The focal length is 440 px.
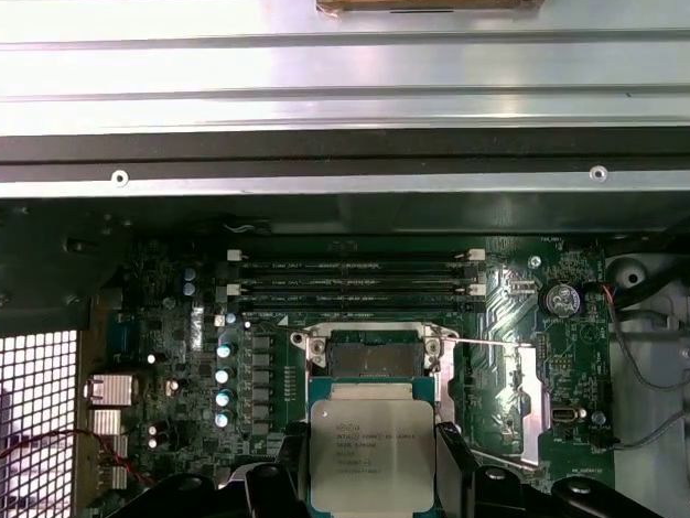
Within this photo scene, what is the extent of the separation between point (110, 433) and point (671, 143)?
28.4 cm

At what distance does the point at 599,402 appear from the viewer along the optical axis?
26.1 cm

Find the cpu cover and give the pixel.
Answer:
(515, 399)

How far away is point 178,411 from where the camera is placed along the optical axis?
0.873 feet

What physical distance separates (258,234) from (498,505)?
212mm

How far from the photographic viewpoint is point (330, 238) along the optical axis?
0.897 ft

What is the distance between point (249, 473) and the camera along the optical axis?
4.18 inches

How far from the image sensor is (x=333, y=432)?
15.0 cm

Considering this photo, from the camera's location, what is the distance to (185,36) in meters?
0.31

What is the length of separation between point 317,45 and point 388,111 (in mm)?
69

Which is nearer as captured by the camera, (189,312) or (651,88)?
(189,312)

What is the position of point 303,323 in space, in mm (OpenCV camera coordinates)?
(-26, 40, 269)

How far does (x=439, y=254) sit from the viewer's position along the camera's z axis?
0.27m

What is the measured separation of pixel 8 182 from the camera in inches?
5.02

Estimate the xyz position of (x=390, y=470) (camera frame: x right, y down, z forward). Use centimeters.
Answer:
(1.6, 7.2, 14.8)

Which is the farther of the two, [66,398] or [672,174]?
[66,398]

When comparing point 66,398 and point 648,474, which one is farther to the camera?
point 648,474
